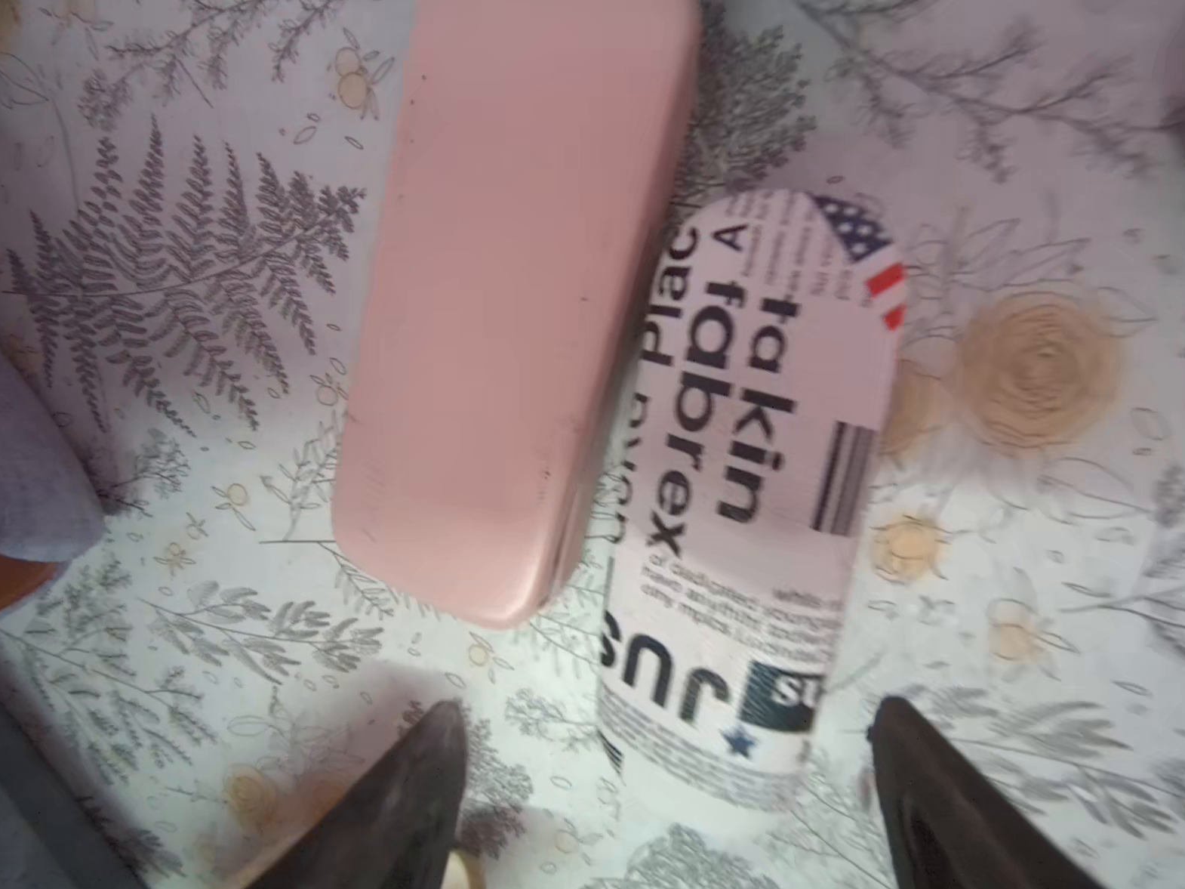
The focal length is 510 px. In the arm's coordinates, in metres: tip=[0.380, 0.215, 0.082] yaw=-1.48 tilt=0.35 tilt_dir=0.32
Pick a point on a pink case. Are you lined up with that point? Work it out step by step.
Pink case: at (546, 92)
Going straight down, the gripper lands at: (675, 686)
Error right in the picture: about -0.034 m
Error up in the picture: about 0.124 m
Picture right, in the arm's axes = (cos(yaw), sin(yaw)) = (cos(-1.48), sin(-1.48)) = (0.091, -0.996)
Picture up, in the arm's axes = (-sin(yaw), cos(yaw)) = (0.996, 0.091)
Move = error right * picture right + error up * picture up = -0.034 * (0.091, -0.996) + 0.124 * (0.996, 0.091) = (0.120, 0.045) m
Goal = tip + move = (0.380, 0.215) + (0.120, 0.045) = (0.500, 0.260) m
Length of the move = sqrt(0.120^2 + 0.045^2) = 0.128 m
Lined up (within 0.02 m)? 0.128 >= 0.02, so no
